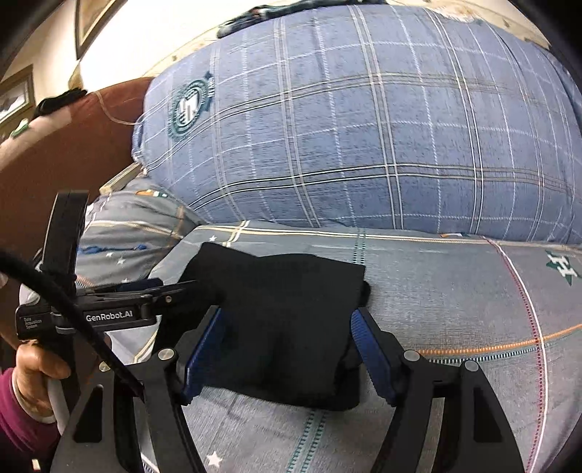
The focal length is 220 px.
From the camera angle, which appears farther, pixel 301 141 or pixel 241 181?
pixel 241 181

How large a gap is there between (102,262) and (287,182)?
401 millimetres

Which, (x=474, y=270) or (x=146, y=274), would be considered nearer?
(x=474, y=270)

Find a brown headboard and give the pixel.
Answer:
[66, 146]

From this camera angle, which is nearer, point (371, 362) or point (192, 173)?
point (371, 362)

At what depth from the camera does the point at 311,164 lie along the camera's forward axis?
0.358 meters

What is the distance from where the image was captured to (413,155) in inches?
11.39

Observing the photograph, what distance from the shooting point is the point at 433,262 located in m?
0.254

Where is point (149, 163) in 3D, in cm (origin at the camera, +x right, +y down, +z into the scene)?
(-37.8, -23.9, 49.4)

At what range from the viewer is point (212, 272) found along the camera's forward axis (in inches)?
9.04

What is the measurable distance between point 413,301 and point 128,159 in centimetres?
83.3

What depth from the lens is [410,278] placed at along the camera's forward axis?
243 mm

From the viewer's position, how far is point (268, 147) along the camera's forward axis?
373mm

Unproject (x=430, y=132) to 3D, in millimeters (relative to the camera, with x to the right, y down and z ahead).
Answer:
(223, -186, 263)

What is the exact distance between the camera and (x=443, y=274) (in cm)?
23.2

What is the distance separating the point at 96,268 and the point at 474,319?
1.956 ft

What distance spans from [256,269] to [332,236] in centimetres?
18.4

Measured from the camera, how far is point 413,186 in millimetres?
311
